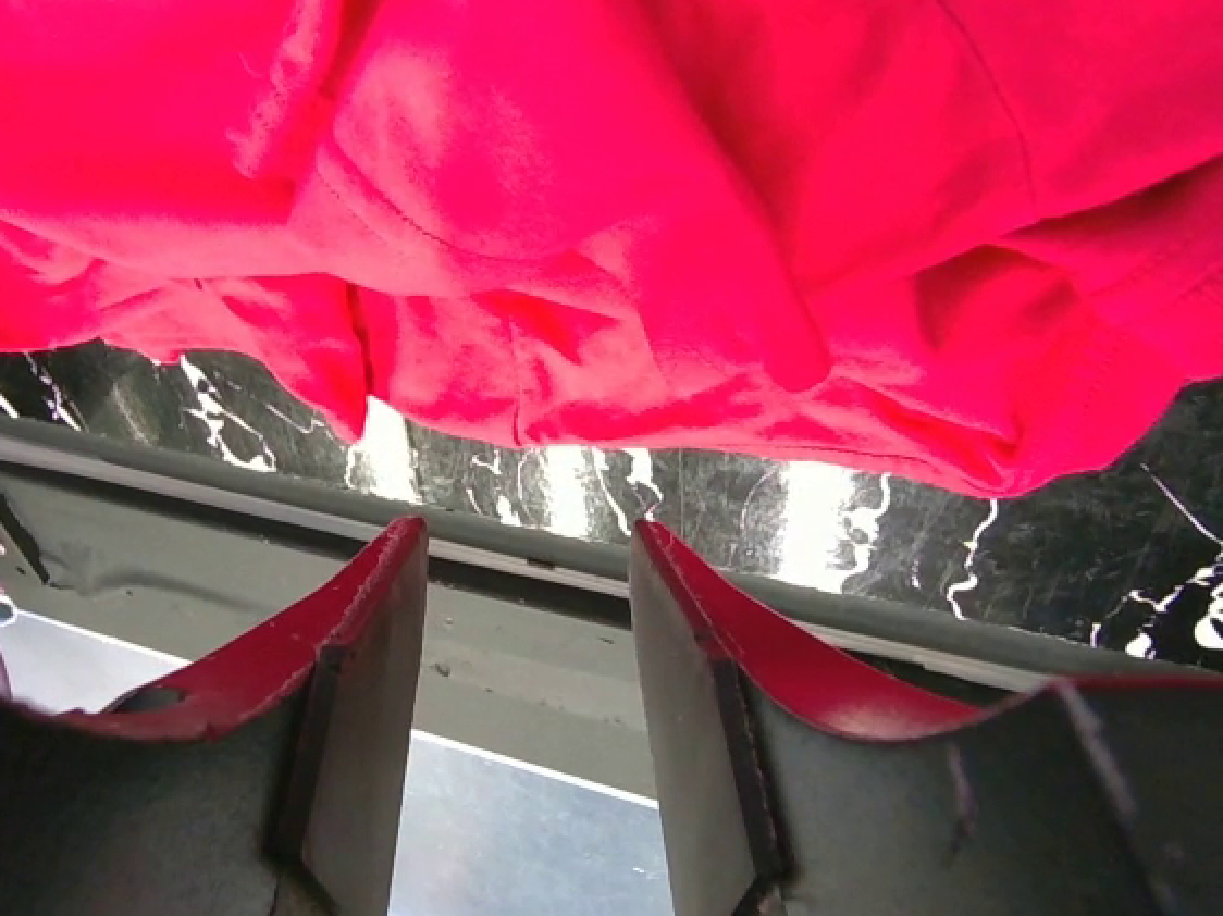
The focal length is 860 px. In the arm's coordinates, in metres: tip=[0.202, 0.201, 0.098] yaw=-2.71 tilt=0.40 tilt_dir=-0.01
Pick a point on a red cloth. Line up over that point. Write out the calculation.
Red cloth: at (784, 177)
Spot straight below the gripper: (657, 282)
Gap right in the picture ≈ 0.028 m
Gap up in the picture ≈ 0.047 m
Picture right, in the arm's axes = (cos(yaw), sin(yaw)) = (cos(-2.71), sin(-2.71)) = (-0.908, -0.418)
Picture up, in the arm's axes = (-sin(yaw), cos(yaw)) = (0.418, -0.908)
Move = gap right * picture right + gap up * picture up = 0.028 * (-0.908, -0.418) + 0.047 * (0.418, -0.908) = (-0.006, -0.054) m
Target = tip + move = (0.202, 0.201) + (-0.006, -0.054) = (0.196, 0.147) m
Distance to move = sqrt((-0.006)^2 + (-0.054)^2) = 0.054 m
Lined up before the move (within 0.02 m)? 0.054 >= 0.02, so no
